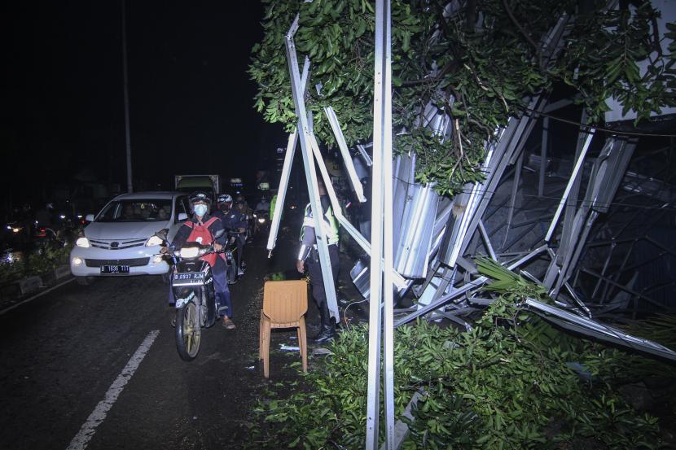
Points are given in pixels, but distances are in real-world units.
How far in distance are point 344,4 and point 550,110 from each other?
336 cm

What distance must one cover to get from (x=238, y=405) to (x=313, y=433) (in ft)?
3.36

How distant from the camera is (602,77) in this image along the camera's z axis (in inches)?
142

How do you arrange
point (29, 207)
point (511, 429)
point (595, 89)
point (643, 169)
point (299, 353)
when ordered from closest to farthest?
1. point (511, 429)
2. point (595, 89)
3. point (299, 353)
4. point (643, 169)
5. point (29, 207)

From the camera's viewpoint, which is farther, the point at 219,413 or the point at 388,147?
the point at 219,413

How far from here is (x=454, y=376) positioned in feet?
12.0

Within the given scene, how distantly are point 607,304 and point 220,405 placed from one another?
5.32 m

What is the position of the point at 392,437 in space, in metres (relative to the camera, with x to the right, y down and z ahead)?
(0.39, 1.50, 2.68)

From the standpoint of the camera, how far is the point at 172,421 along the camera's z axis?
3705 millimetres

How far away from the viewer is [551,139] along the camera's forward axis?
8891mm

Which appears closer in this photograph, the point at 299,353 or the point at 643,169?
the point at 299,353

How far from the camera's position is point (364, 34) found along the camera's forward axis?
3.61 metres

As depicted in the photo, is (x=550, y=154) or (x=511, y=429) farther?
(x=550, y=154)

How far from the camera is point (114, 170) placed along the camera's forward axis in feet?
99.4

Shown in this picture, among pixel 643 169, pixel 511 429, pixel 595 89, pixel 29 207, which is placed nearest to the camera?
pixel 511 429

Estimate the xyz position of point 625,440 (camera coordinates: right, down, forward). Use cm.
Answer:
(229, 172, 302)

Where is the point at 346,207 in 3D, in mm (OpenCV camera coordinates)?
(196, -410, 8688)

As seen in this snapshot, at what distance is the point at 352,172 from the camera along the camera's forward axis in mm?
3988

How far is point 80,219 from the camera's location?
48.5 ft

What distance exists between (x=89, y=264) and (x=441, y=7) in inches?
307

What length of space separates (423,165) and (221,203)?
19.2 ft

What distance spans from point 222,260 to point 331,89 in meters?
3.46

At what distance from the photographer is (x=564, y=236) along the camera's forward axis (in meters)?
5.04
